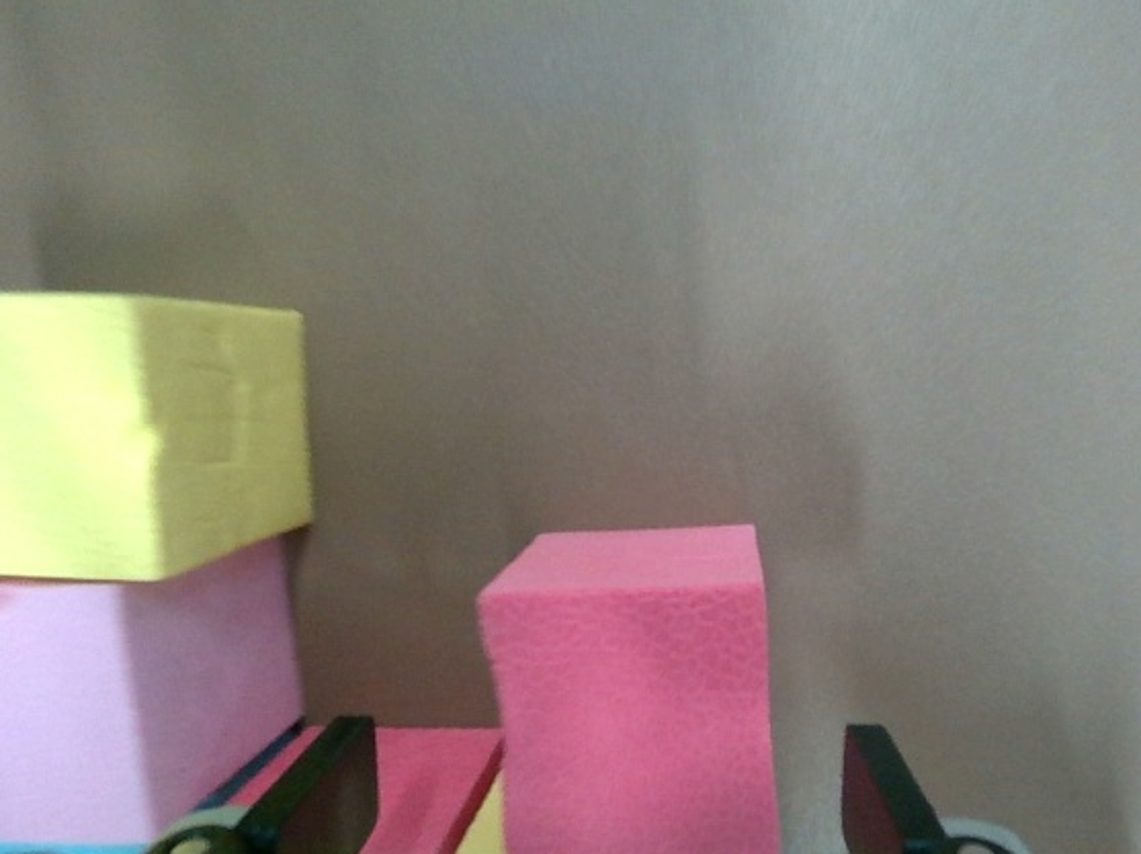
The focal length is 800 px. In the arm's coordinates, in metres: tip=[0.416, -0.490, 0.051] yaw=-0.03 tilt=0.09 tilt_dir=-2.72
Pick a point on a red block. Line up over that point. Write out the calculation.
Red block: at (631, 691)
Where the gripper would land: (612, 765)
Error right in the image ≈ 0.005 m
Error up in the image ≈ 0.017 m
Image right, in the arm's axes = (cos(yaw), sin(yaw)) = (cos(-0.03), sin(-0.03)) = (1.000, -0.030)
Image up, in the arm's axes = (-sin(yaw), cos(yaw)) = (0.030, 1.000)
Move = error right × image right + error up × image up = 0.005 × (1.000, -0.030) + 0.017 × (0.030, 1.000) = (0.006, 0.017) m
Target = tip + move = (0.416, -0.490) + (0.006, 0.017) = (0.422, -0.473) m
Length of the move = √(0.006² + 0.017²) = 0.018 m
Lined up before moving (within 0.02 m)? 0.018 < 0.02, so yes
